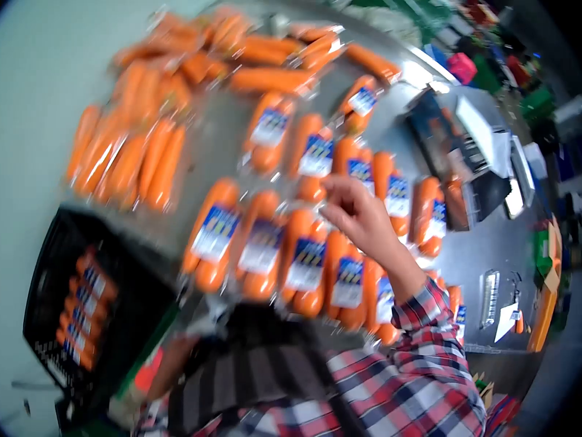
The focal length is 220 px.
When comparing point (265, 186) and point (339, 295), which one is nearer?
point (339, 295)

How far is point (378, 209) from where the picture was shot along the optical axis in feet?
0.823

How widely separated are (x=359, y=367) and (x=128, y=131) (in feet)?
1.801

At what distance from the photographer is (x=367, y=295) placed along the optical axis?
43.2cm

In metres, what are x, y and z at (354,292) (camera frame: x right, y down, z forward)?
(0.130, 0.148, 0.421)

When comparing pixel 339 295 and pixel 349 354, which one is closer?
pixel 349 354

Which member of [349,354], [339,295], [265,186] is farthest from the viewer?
[265,186]

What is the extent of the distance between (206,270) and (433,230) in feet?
1.795

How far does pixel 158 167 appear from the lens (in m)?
0.431

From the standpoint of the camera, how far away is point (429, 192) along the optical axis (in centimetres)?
53.7

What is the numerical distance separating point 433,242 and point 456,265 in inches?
6.75

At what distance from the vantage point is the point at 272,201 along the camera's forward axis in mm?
459

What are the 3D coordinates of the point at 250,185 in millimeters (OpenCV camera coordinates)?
(-88, -71, 474)

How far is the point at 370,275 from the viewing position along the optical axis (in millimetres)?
454

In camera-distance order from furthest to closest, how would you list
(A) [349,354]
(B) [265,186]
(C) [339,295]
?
1. (B) [265,186]
2. (C) [339,295]
3. (A) [349,354]

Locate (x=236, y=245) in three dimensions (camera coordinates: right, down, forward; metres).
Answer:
(-0.103, 0.051, 0.417)

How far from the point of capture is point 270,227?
0.429 meters

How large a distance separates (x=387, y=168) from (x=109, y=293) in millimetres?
860

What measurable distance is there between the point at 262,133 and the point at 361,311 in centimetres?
42.6

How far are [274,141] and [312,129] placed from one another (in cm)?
10.1

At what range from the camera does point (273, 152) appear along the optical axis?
1.542 ft

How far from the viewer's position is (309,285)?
16.17 inches
